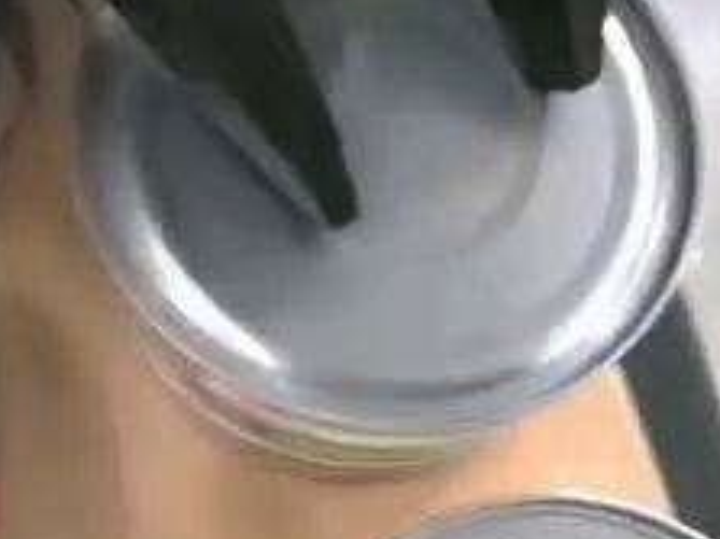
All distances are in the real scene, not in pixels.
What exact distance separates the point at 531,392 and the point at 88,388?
0.311ft

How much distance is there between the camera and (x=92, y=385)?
0.196m

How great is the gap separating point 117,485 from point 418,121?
0.093 m

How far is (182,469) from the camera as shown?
193mm

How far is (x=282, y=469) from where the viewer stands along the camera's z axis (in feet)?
0.636

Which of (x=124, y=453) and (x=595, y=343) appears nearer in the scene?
(x=595, y=343)

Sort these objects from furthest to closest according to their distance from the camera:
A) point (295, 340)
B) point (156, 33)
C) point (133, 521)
point (133, 521)
point (295, 340)
point (156, 33)

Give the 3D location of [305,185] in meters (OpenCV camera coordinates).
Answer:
(-0.007, -0.010, 0.128)

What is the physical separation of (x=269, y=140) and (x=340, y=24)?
30 millimetres

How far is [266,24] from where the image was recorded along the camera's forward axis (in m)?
0.115

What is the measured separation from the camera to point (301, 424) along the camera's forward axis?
131 millimetres

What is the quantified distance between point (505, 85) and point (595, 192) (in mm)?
19

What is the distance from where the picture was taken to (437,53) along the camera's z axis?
0.145 m

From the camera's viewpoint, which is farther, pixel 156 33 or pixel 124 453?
pixel 124 453

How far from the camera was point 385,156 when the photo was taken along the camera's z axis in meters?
0.141

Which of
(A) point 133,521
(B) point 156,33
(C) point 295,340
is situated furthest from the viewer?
(A) point 133,521

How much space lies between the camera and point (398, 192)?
0.139 meters

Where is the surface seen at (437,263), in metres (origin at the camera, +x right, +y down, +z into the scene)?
(0.010, -0.001, 0.138)

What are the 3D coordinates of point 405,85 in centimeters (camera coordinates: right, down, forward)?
(0.6, -2.5, 14.3)

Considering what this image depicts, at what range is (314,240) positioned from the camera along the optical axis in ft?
0.446

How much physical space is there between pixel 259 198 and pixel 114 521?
3.25 inches

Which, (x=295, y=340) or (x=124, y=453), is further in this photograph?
(x=124, y=453)
